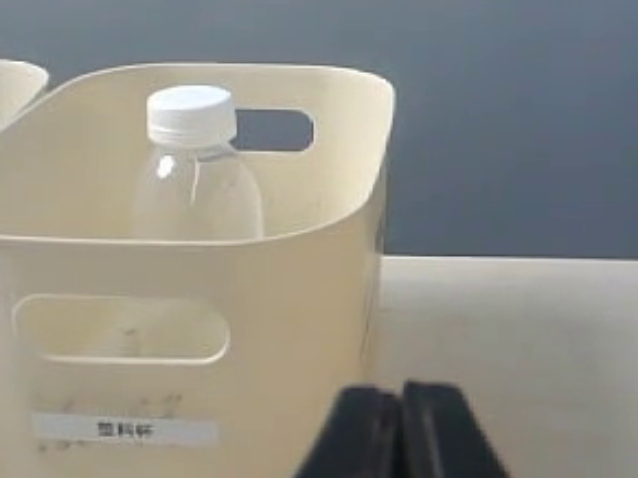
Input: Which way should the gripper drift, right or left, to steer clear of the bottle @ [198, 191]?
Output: Right.
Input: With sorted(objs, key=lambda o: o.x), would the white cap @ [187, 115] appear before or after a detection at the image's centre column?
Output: Before.
